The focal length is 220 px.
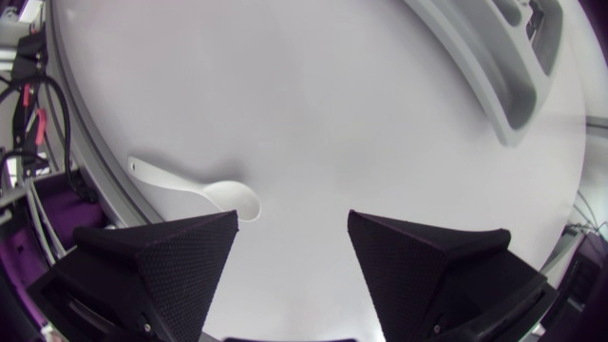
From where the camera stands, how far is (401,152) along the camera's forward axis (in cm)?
14.0

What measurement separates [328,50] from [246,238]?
15.0cm

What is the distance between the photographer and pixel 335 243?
0.154 metres

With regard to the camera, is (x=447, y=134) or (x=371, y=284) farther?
(x=447, y=134)

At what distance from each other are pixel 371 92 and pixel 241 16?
110 millimetres

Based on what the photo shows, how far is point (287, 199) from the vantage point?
15.0cm

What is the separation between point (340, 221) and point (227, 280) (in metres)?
0.114

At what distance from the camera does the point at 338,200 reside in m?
0.148

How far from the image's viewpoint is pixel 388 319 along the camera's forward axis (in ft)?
0.204

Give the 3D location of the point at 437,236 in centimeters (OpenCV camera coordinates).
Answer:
(4.2, 2.3, 5.1)

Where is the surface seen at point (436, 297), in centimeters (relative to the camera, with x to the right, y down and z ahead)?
(3.7, 3.6, 3.9)

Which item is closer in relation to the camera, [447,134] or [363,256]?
[363,256]

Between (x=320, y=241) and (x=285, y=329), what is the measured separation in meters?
0.120

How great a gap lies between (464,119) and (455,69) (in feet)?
0.133

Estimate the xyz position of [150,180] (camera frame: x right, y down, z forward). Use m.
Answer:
(-0.123, 0.018, 0.154)

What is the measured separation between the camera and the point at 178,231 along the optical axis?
0.059 metres

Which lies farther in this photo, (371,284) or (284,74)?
(284,74)

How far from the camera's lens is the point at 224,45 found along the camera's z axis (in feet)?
0.443

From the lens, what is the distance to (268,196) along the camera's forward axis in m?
0.150

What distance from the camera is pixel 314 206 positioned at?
0.491 ft

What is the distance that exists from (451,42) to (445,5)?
0.215ft
